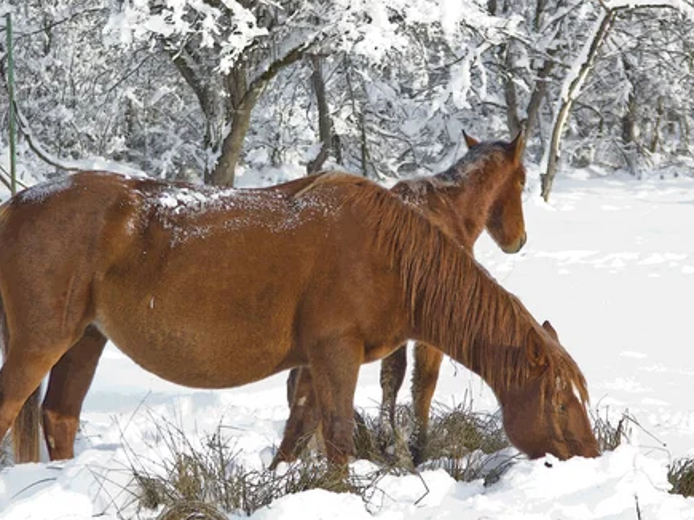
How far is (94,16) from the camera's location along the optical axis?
30807 millimetres

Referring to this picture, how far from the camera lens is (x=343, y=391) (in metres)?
8.06

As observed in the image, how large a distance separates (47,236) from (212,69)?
17716mm

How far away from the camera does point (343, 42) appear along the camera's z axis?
79.3ft

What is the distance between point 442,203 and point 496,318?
3.25 meters

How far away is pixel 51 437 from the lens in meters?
9.03

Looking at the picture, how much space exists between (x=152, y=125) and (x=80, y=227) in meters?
65.1

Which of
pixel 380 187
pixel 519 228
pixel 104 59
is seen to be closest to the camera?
pixel 380 187

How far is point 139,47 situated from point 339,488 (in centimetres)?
1936

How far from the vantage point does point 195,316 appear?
814cm

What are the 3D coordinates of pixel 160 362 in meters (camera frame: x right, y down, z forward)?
(-0.82, 0.45, 8.28)

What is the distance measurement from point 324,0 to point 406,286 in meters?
18.0

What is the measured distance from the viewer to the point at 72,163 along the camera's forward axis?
45.8 m

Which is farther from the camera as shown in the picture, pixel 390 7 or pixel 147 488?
pixel 390 7

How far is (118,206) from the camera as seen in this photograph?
8205 mm

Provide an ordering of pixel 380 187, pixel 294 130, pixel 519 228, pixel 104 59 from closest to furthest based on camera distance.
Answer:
pixel 380 187 < pixel 519 228 < pixel 104 59 < pixel 294 130

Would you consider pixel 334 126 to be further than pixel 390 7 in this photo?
Yes

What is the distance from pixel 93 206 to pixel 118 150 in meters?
59.2

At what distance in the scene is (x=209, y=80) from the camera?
27.0 m

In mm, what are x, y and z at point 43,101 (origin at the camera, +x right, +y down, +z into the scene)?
(-11041, -5782, 68593)

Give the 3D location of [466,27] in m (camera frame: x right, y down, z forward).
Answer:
(1.77, -3.43, 27.78)

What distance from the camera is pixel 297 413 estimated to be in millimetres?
9231
